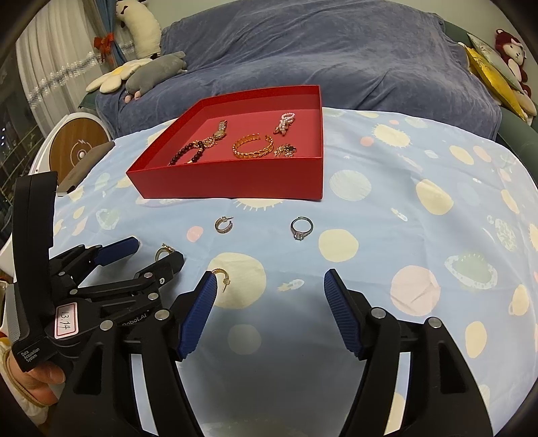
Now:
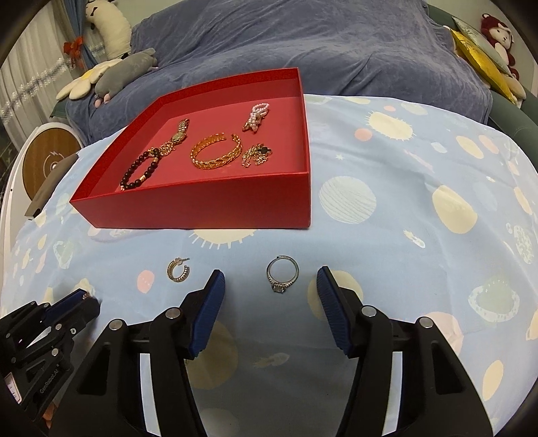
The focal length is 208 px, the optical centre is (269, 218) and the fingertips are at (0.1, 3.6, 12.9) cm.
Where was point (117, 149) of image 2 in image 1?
[165, 139]
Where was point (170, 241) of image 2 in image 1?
[217, 206]
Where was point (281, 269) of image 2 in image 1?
[301, 224]
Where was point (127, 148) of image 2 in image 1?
[172, 139]
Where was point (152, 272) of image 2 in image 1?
[201, 227]
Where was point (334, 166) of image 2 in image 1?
[342, 163]
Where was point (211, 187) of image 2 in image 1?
[249, 166]
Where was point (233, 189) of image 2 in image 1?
[266, 170]
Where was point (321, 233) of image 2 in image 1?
[330, 204]
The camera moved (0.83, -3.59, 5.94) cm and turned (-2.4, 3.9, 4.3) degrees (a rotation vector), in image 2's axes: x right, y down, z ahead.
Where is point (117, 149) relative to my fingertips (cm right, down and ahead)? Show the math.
In image 1: (165, 139)
Lens distortion: too large to triangulate
Depth by eye ≈ 21.1 cm
Right of the camera ≈ -20.2 cm
Down from the camera ≈ -9.1 cm
From the fingertips = (right, down, depth) - fingertips = (-20.2, -9.1, 21.1) - (0.1, 3.6, 12.9) = (-20.3, -12.7, 8.2) cm
Between the fingers? no
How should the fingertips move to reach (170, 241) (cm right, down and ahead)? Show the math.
In image 1: (217, 206)
Lens distortion: small
Without the rotation = (217, 206) rotated by (2.4, -3.9, -4.3) degrees = (200, 201)
Shift in y = 201 - 241 = -40 px
Pixels from centre = 201 - 218 = -17 px
Depth = (focal length × move down - pixels from centre × move ahead) / shift = (208 × (-3.59) - (-17) × 5.94) / (-40) = (-746.72 - (-100.98)) / (-40) = -645.74 / (-40) = 16.1 cm
Right of the camera ≈ -8.3 cm
Down from the camera ≈ 2.0 cm
From the fingertips = (right, down, depth) - fingertips = (-8.3, 2.0, 16.1) - (0.1, 3.6, 12.9) = (-8.4, -1.6, 3.2) cm
Between the fingers? no
